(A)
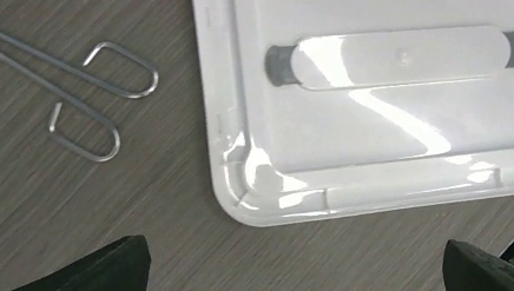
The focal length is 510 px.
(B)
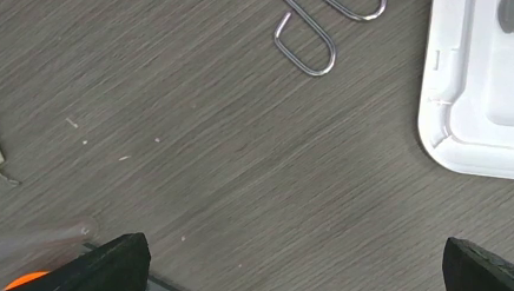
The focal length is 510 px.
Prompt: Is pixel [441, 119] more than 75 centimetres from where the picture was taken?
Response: no

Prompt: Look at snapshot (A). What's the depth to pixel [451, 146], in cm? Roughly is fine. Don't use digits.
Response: thirty-seven centimetres

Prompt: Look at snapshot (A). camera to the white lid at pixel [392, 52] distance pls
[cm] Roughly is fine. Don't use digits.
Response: thirty-seven centimetres

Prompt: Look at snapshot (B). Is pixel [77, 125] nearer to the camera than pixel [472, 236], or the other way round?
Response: pixel [472, 236]

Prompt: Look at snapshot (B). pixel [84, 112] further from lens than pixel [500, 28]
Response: yes

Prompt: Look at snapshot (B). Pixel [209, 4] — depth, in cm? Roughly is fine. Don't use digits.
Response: thirty-seven centimetres

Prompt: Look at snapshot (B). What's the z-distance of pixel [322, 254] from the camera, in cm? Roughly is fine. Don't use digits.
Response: thirty-five centimetres

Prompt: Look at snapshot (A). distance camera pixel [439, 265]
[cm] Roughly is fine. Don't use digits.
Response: thirty-seven centimetres

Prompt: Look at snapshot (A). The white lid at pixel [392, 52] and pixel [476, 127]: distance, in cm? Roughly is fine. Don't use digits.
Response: nine centimetres

